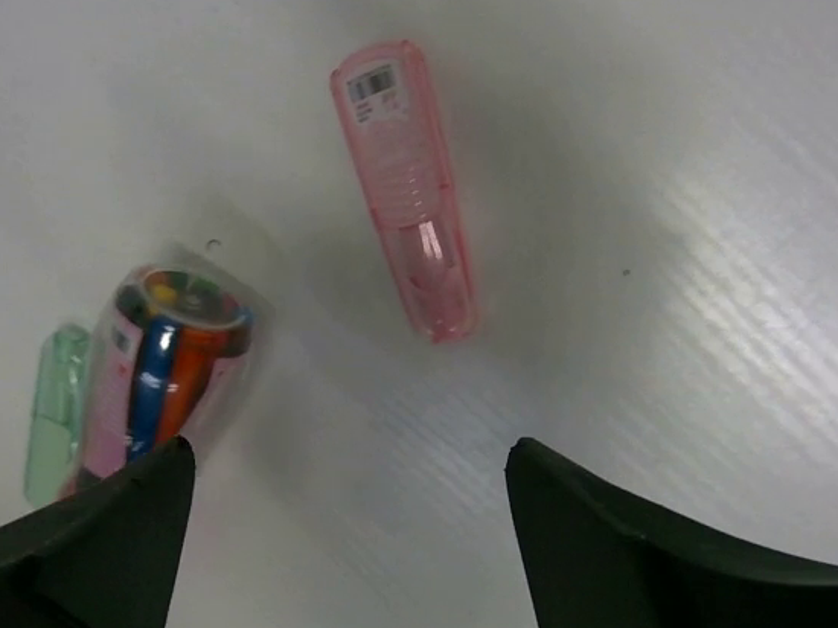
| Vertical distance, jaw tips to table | 2.0 inches |
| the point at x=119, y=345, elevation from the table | 1.7 inches |
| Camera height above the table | 7.0 inches |
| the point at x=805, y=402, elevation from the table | 0.0 inches |
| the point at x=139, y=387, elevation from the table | 1.7 inches |
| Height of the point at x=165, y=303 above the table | 1.3 inches |
